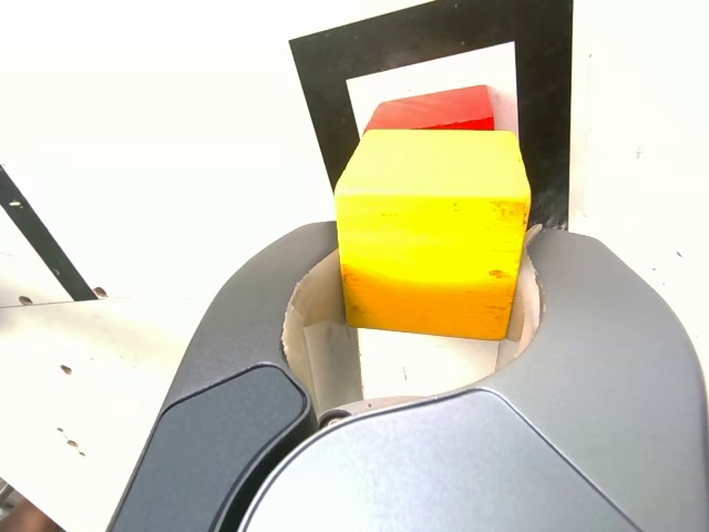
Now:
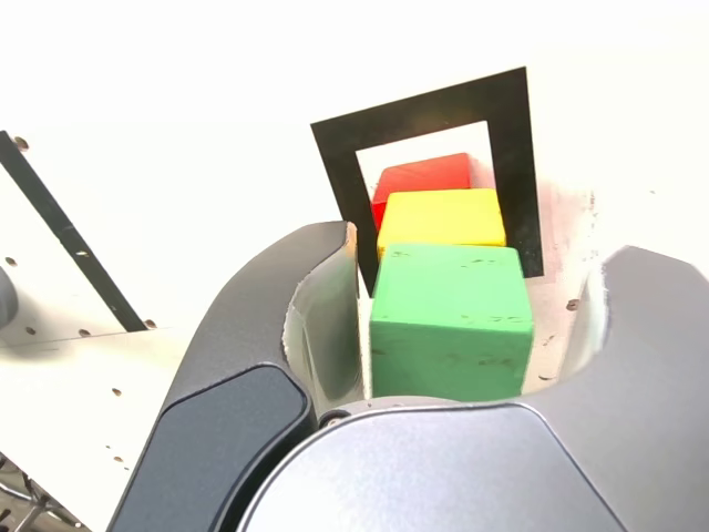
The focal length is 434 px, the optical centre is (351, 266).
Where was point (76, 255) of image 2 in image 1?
[10, 206]
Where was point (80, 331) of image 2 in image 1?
[20, 299]
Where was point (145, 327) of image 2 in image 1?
[95, 296]
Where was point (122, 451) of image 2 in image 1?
[76, 434]
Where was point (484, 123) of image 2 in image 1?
[511, 45]
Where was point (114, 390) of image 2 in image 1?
[63, 367]
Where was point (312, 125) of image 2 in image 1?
[292, 43]
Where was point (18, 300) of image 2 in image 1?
out of view
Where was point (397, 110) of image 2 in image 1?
[400, 24]
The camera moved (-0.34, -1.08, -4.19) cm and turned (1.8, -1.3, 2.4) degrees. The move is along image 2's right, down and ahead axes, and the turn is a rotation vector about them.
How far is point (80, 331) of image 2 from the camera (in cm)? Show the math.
In image 1: (20, 299)
Lens distortion: small
Corrected for the turn = (20, 299) rotated by (-1.8, 1.3, -2.4) degrees = (36, 326)
Disparity in x = 36 - 80 = -44 px
Pixels from centre = 36 - 351 = -315 px
Depth = (focal length · move right - pixels from centre · move ahead) / disparity = (434 · (-0.34) - (-315) · (-4.19)) / (-44) = (-147.56 - 1319.85) / (-44) = -1467.41 / (-44) = 33.4 cm
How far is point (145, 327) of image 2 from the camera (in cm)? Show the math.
In image 1: (95, 296)
Lens distortion: small
Corrected for the turn = (95, 296) rotated by (-1.8, 1.3, -2.4) degrees = (109, 320)
Disparity in x = 109 - 145 = -36 px
Pixels from centre = 109 - 351 = -242 px
Depth = (focal length · move right - pixels from centre · move ahead) / disparity = (434 · (-0.34) - (-242) · (-4.19)) / (-36) = (-147.56 - 1013.98) / (-36) = -1161.54 / (-36) = 32.3 cm
